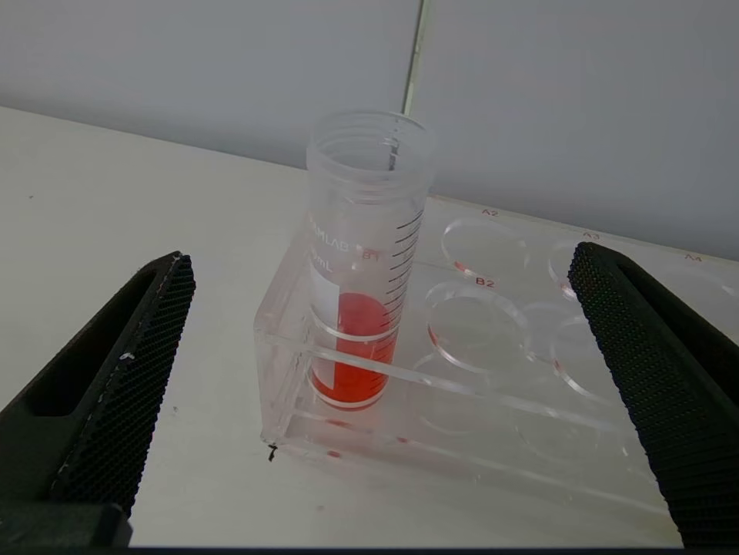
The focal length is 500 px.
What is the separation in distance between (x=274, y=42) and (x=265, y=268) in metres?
0.13

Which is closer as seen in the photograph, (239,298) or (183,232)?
(239,298)

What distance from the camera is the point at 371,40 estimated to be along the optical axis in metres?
0.26

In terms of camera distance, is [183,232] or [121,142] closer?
[183,232]

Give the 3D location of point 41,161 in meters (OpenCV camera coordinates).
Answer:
(-0.199, -0.070, 0.292)

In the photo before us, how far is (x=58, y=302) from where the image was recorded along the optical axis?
0.22m

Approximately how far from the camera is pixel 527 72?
261 millimetres

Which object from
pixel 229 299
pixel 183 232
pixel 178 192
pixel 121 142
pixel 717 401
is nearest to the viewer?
pixel 717 401

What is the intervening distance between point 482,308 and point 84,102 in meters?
0.29

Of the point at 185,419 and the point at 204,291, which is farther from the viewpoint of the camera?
the point at 204,291

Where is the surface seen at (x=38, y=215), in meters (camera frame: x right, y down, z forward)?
(-0.180, -0.034, 0.261)

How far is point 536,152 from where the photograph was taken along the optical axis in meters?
0.29

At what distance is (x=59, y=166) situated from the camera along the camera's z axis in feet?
0.95

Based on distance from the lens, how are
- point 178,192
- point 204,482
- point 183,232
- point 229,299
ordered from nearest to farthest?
point 204,482
point 229,299
point 183,232
point 178,192

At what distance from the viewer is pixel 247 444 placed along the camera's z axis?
0.19 metres

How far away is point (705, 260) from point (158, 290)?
1.007 feet

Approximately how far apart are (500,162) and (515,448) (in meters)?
0.17

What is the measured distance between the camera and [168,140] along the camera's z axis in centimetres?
33.2

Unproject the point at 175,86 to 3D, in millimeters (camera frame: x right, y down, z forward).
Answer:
(-120, -117, 303)

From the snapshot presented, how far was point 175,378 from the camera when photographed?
205 millimetres

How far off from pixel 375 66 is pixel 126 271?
169 millimetres

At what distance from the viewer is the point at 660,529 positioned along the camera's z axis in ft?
0.61

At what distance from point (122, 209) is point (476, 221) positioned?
0.20 meters
